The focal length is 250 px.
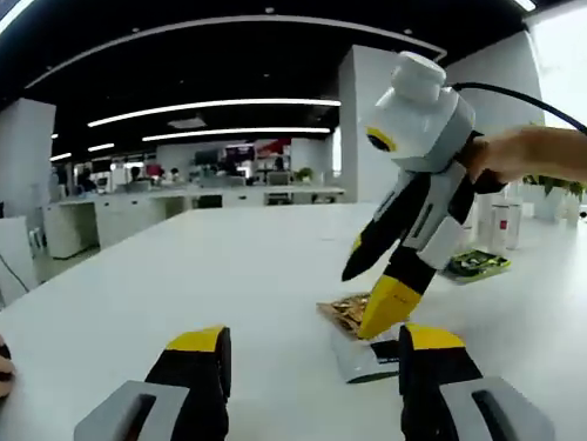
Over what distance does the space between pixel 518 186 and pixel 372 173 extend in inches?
102.76

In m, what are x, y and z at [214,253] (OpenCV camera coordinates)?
(-0.126, 0.052, 0.380)

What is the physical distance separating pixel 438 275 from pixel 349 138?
2.92m

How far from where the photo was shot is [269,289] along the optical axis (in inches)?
9.88

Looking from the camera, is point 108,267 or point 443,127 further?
point 108,267

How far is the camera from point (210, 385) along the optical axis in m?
0.06

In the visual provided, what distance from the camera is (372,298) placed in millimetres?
147

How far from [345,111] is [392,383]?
3.23 metres

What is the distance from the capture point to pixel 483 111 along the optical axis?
1.99 m

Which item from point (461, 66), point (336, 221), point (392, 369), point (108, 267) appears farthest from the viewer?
point (461, 66)

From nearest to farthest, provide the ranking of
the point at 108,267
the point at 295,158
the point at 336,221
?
the point at 108,267 → the point at 336,221 → the point at 295,158

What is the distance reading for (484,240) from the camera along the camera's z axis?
1.152 feet

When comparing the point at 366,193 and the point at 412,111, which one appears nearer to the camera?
the point at 412,111

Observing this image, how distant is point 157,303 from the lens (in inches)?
8.29

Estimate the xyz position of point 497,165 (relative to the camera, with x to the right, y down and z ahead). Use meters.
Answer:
(0.147, -0.039, 0.132)

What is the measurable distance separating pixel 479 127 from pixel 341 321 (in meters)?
3.04

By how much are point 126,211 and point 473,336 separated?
2865 millimetres

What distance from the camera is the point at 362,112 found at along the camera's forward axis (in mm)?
2616

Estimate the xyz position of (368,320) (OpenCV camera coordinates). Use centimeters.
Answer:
(4.6, 6.4, 14.4)

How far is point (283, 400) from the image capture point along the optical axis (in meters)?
0.11

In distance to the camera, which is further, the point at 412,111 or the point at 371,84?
the point at 371,84

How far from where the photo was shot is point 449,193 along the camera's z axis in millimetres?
135

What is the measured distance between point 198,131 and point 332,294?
501.4 cm
